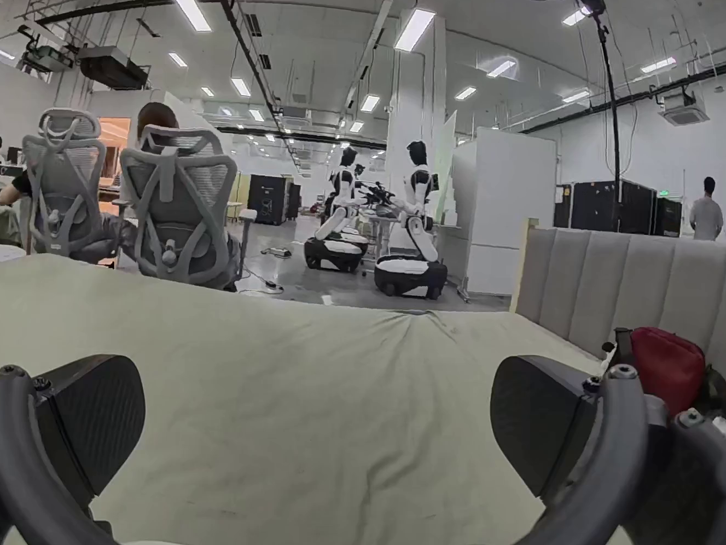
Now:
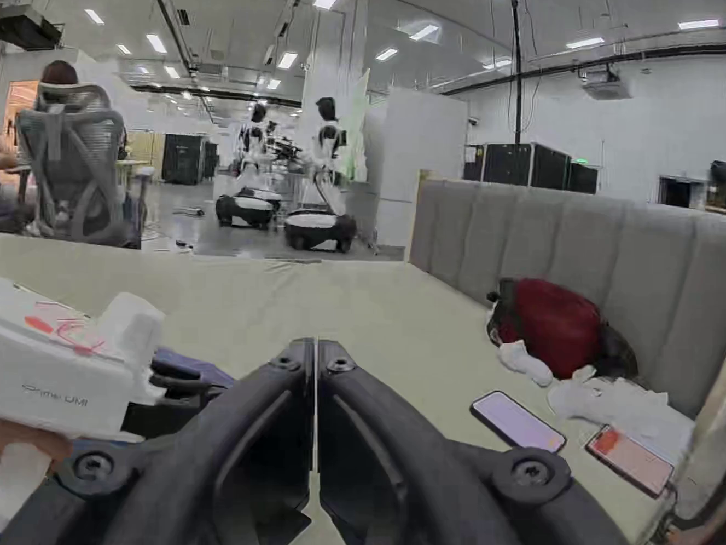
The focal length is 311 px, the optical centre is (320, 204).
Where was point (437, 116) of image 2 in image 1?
[527, 157]
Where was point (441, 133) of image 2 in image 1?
[531, 175]
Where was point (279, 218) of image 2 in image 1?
[367, 262]
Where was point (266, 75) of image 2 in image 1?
[348, 118]
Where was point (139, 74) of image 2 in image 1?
[223, 116]
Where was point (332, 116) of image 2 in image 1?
[423, 160]
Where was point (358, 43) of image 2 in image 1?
[439, 84]
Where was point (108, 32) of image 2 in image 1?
[192, 75]
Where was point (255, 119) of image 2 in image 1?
[344, 163]
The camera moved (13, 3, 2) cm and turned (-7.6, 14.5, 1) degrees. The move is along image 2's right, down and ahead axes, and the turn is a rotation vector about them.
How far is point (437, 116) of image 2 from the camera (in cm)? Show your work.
Same point in image 1: (527, 157)
Lens distortion: too large to triangulate
Depth by eye ~ 310.5 cm
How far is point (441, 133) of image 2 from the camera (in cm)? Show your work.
Same point in image 1: (531, 175)
Lens distortion: too large to triangulate
Depth by eye ~ 314.0 cm
